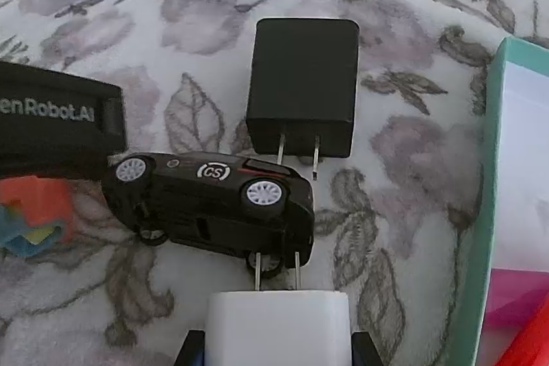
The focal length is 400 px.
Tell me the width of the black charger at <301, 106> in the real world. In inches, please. 1.5 inches or so.
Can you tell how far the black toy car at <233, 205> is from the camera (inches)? I'd estimate 4.6 inches.
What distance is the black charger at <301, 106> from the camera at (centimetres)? 13.2 centimetres from the camera.
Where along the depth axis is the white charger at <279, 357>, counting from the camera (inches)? It's roughly 4.0 inches from the lens.
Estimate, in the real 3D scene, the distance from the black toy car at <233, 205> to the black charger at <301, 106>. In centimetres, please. Around 4.5 centimetres.
